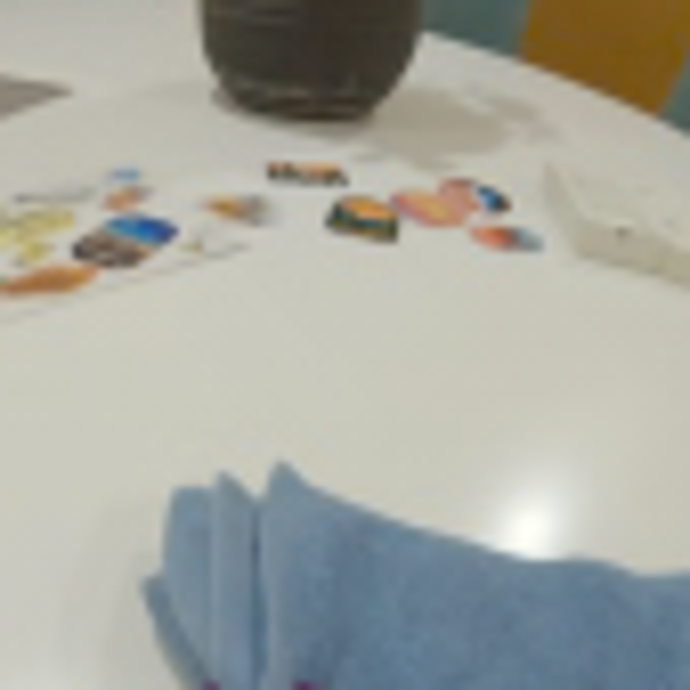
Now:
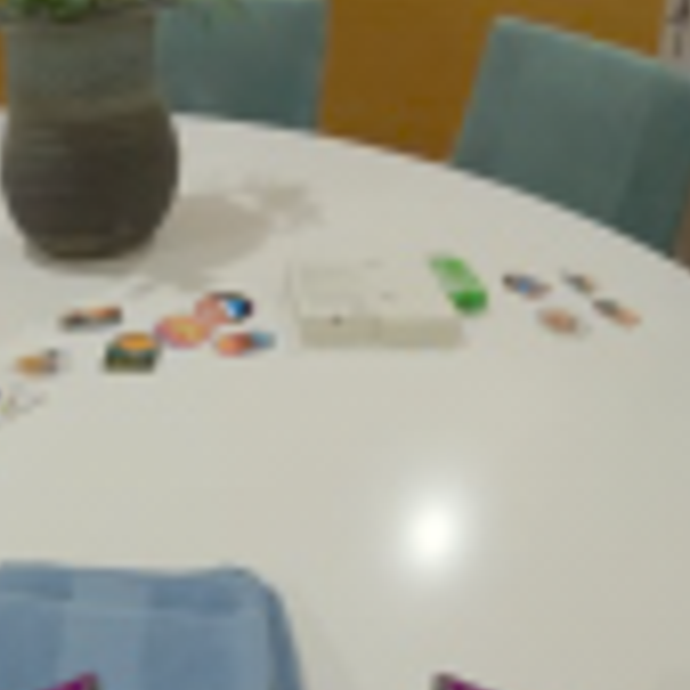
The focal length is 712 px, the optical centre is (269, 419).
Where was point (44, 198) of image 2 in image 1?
[259, 28]
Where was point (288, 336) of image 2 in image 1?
[556, 242]
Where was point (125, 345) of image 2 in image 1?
[353, 208]
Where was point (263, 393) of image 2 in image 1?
[539, 299]
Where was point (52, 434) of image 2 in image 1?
[255, 291]
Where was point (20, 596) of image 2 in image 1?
[227, 508]
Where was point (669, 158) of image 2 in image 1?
out of view
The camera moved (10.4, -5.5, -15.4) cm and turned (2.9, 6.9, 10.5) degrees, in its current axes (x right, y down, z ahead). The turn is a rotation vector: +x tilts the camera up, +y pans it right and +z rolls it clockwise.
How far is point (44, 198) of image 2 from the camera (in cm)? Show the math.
Same point in image 1: (259, 28)
Lens distortion: too large to triangulate
Depth ≈ 68.4 cm
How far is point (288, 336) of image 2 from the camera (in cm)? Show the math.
Same point in image 1: (556, 242)
Lens distortion: too large to triangulate
Depth ≈ 65.0 cm
